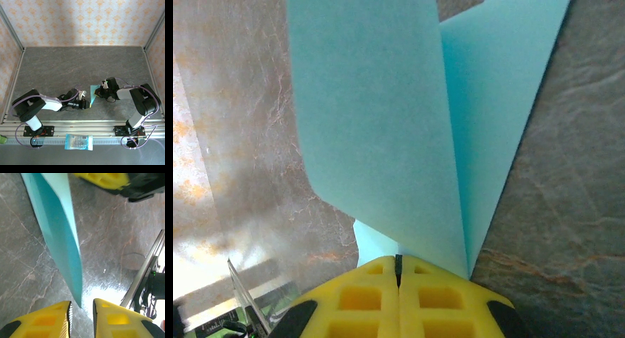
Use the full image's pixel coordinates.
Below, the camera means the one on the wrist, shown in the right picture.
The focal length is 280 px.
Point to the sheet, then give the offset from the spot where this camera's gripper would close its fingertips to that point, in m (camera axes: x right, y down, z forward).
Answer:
[385,127], offset (-0.004, -0.044, -0.030)

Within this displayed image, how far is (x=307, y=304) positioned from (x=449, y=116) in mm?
53

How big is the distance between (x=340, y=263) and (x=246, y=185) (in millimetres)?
187

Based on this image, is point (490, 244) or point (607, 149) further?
point (490, 244)

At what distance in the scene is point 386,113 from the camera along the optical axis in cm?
6.2

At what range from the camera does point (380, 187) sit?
0.233ft

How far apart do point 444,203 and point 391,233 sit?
2.0 cm

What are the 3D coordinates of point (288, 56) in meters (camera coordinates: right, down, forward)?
(-0.054, -0.053, 0.130)

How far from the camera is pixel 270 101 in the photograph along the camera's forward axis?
16.3 centimetres

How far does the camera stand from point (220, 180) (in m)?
0.419

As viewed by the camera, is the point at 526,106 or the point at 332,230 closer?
the point at 526,106

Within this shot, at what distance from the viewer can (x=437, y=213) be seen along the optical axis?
2.76 inches

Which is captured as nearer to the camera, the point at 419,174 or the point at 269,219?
the point at 419,174

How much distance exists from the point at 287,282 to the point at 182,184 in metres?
0.522

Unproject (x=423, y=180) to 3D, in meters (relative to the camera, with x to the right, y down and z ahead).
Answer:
(0.005, 0.003, 0.067)

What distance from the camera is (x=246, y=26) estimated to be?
0.167 metres

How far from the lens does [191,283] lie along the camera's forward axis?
612mm

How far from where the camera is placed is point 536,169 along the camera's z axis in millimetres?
54
